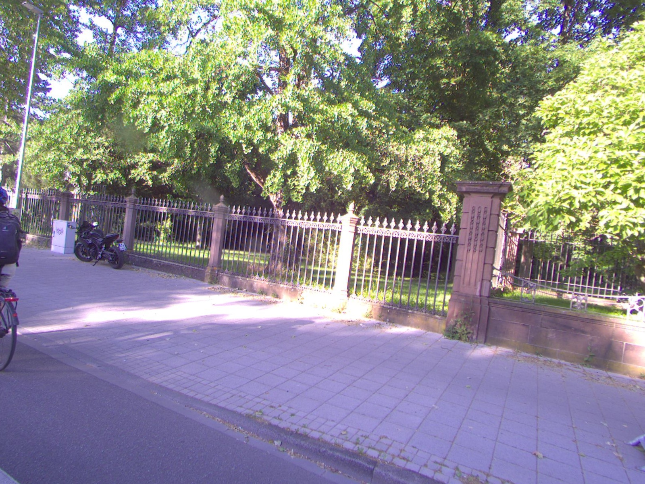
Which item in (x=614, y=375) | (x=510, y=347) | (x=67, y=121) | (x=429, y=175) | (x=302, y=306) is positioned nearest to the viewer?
(x=614, y=375)

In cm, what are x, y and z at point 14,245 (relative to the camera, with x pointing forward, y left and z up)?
(363, 293, -3)

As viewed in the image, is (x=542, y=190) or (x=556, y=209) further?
(x=542, y=190)

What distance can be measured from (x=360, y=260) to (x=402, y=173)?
2937mm

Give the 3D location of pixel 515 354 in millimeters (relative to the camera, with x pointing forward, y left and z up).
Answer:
(6594, -3132, -1770)

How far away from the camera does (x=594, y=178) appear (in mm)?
5458

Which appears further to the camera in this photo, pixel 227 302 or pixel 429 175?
pixel 429 175

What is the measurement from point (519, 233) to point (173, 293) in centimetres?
1145

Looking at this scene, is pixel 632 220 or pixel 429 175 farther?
pixel 429 175

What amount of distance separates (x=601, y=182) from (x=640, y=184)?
404 mm

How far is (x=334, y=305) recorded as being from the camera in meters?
8.34

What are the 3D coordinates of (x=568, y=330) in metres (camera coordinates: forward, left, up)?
(6.55, -3.93, -1.37)

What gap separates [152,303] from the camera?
7411 mm

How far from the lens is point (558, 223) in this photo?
5522 millimetres

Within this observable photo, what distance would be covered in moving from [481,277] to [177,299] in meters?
5.80

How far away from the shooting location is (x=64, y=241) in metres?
12.6

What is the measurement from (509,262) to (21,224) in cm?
1399

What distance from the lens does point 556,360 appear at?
258 inches

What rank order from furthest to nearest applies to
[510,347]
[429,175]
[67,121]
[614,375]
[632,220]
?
1. [67,121]
2. [429,175]
3. [510,347]
4. [614,375]
5. [632,220]

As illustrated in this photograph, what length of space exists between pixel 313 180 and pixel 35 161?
13349 mm

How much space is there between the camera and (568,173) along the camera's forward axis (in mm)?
5521

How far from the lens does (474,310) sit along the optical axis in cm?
707

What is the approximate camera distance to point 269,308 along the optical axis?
26.3 feet
